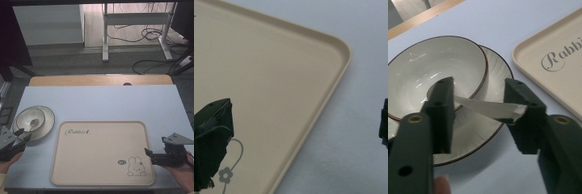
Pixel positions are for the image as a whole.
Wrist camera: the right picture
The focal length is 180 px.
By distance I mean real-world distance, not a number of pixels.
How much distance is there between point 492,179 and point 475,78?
0.11 m

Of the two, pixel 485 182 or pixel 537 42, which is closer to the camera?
pixel 485 182

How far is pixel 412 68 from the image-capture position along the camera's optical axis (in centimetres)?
20.4

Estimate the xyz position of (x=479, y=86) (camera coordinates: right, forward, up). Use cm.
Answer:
(-0.5, 14.7, 0.9)

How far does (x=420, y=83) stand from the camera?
20.8 cm

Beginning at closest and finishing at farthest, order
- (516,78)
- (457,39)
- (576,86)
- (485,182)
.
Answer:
(485,182), (457,39), (576,86), (516,78)

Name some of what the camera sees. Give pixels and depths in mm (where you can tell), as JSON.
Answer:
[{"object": "white bowl", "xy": [417, 77], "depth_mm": 207}, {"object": "white spoon", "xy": [486, 106]}, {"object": "matching plate", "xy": [498, 73], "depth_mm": 226}]

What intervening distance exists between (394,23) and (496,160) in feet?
5.88

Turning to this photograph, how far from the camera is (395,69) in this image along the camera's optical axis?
19.3 cm

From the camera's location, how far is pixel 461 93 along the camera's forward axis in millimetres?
211

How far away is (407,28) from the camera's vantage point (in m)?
0.43

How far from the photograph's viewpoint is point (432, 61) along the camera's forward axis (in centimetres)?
21.0

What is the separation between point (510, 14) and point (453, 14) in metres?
0.13

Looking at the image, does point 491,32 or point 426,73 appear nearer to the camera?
point 426,73

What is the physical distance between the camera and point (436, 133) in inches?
3.30

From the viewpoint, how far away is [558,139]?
0.07m

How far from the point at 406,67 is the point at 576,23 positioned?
0.27 metres

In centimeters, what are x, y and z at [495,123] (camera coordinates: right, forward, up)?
(1.1, 18.5, -2.7)
